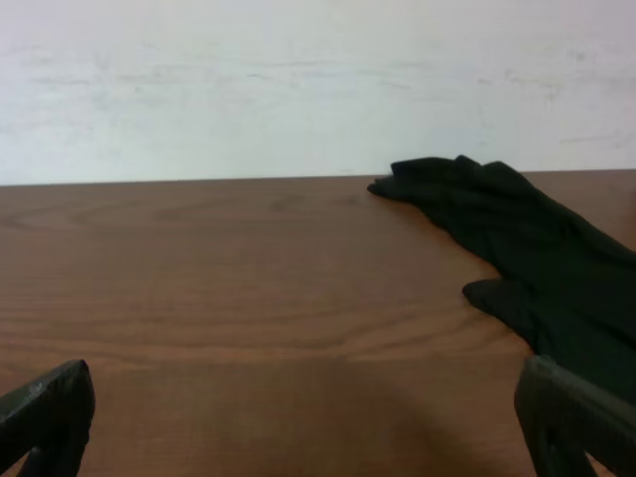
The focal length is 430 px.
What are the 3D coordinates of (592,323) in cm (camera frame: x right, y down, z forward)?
(20.6, 6.4, 32.8)

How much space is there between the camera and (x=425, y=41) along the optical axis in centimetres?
54.4

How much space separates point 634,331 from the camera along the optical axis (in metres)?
0.318

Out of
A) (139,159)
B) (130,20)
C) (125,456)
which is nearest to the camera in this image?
(125,456)

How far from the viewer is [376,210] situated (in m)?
0.540

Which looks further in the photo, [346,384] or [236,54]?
[236,54]

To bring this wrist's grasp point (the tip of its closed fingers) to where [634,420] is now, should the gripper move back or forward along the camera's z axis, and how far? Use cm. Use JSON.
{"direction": "back", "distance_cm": 2.7}

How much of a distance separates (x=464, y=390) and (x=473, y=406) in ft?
0.043

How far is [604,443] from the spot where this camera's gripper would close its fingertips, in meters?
0.056

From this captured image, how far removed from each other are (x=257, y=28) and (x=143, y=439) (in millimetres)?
461

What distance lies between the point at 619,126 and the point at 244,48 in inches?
20.96

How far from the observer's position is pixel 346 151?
60.9 centimetres

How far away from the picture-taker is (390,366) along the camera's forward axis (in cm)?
32.2

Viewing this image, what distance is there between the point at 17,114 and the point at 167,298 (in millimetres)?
376

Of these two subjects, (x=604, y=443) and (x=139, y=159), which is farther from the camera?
(x=139, y=159)

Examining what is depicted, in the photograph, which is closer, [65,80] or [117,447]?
[117,447]

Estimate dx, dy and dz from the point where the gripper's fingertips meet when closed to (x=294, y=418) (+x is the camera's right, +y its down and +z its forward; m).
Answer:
(-0.011, 0.083, 0.187)

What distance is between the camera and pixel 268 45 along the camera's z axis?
1.741ft

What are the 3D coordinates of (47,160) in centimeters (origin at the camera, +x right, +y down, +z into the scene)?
(-37.8, -10.8, 58.2)

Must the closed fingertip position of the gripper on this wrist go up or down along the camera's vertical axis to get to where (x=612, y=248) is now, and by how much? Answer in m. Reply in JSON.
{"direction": "up", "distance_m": 0.025}

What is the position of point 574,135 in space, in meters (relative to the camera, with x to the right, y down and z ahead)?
(0.365, -0.146, 0.623)

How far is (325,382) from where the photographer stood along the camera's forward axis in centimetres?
30.8

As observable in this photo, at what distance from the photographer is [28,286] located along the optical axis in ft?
1.303

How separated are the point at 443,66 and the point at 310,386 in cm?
44.8

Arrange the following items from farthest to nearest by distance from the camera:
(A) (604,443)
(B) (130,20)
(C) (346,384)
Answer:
(B) (130,20) > (C) (346,384) > (A) (604,443)

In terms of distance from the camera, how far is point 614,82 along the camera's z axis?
1.931ft

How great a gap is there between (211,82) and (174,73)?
47mm
